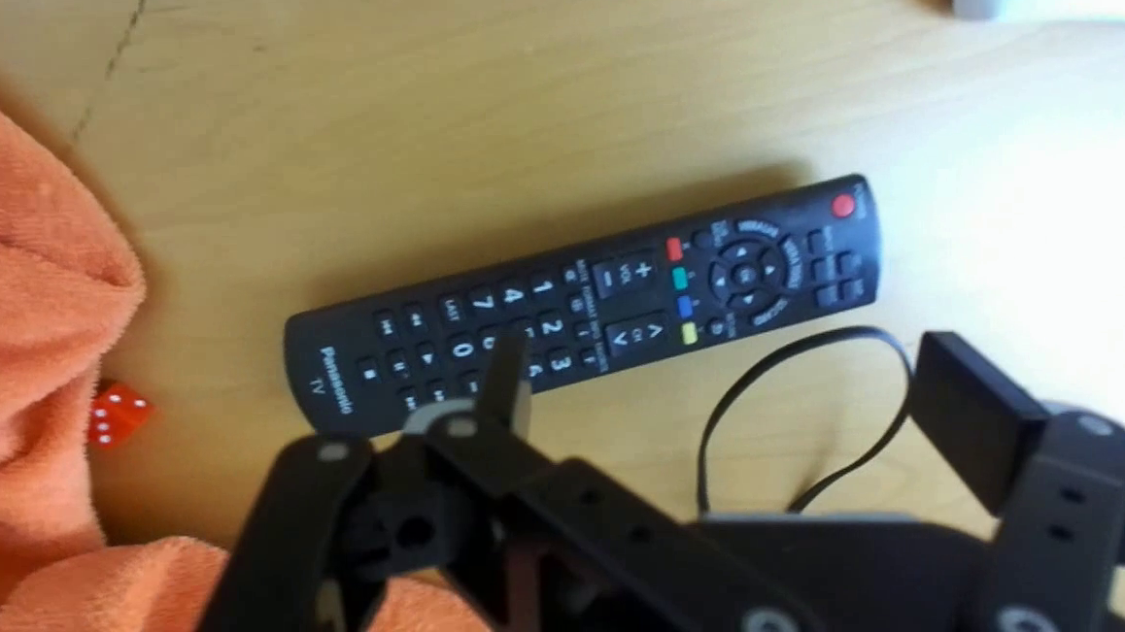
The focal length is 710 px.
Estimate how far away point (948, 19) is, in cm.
26.7
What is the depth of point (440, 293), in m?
0.237
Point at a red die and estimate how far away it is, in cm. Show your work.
Position in the image: (119, 414)
Edge pixels: (94, 398), (129, 433)
Size in the image = sqrt((129 - 94)^2 + (433 - 398)^2) = 49 px
Real size: about 1.8 cm
Distance = focal length * real size / size in the image = 710 * 1.8 / 49 = 26.1 cm
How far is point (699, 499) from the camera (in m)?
0.302
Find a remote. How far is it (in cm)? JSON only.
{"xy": [628, 269], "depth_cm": 24.2}
